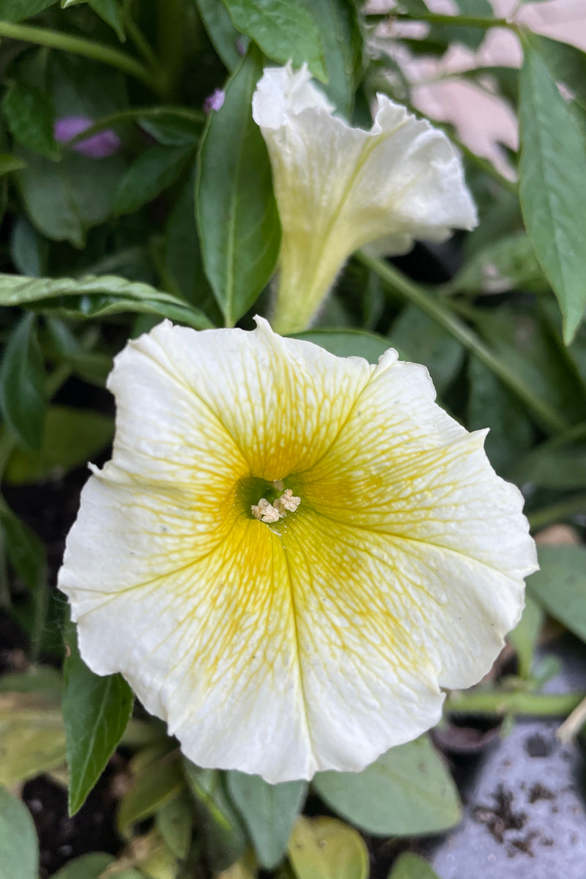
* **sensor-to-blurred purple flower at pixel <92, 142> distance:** 21.9 cm.
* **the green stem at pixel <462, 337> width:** 0.4 cm.
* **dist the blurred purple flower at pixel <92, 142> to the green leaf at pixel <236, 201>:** 4.5 cm.
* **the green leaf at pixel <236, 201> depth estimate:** 19.1 cm.
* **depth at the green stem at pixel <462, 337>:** 26.2 cm.
